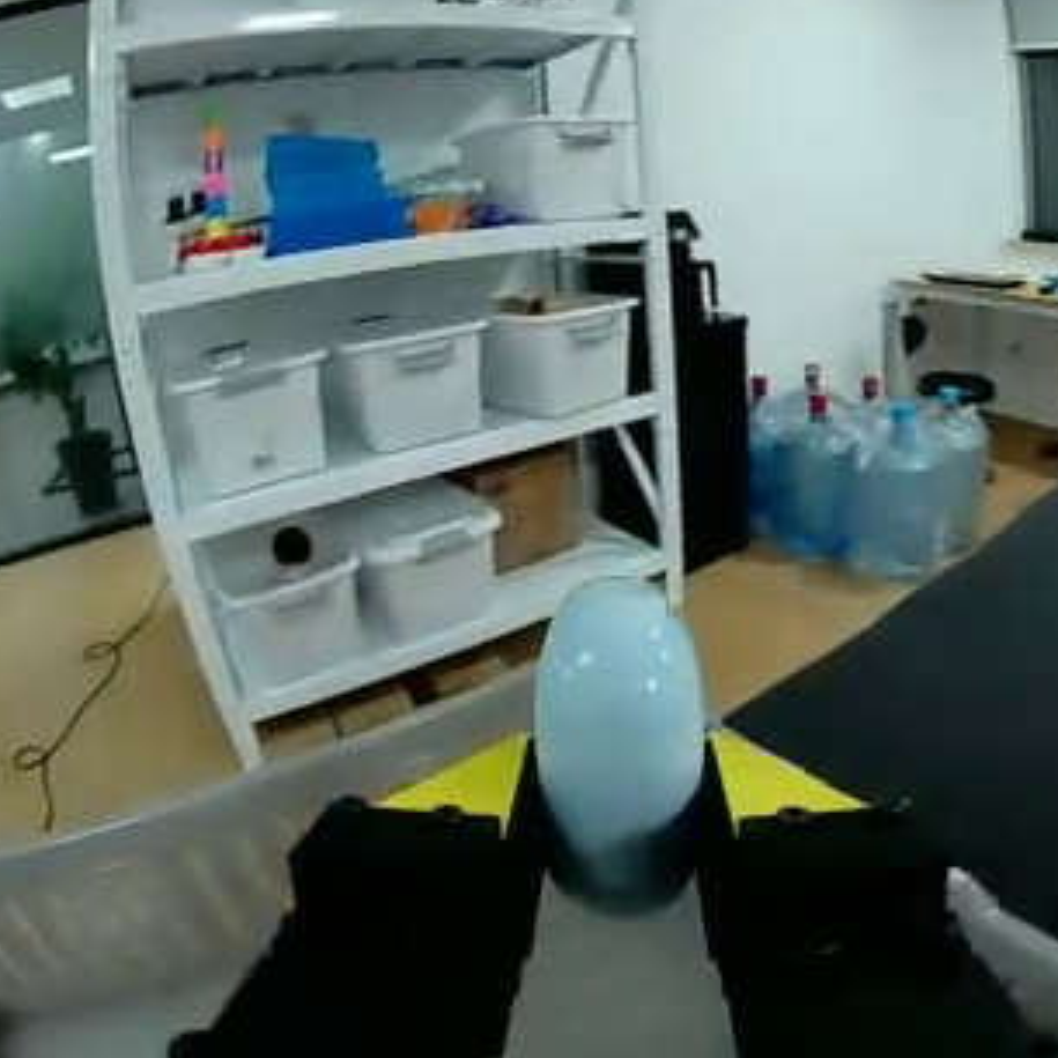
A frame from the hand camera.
### how wide the case is? (Unit: inches) Just the number.
1.0

### What's the distance from my viewpoint to the case? (Unit: inches) Just the number.
3.7

### Please tell me the depth of the box as seen from the camera. (Unit: inches) Just the number.
6.9

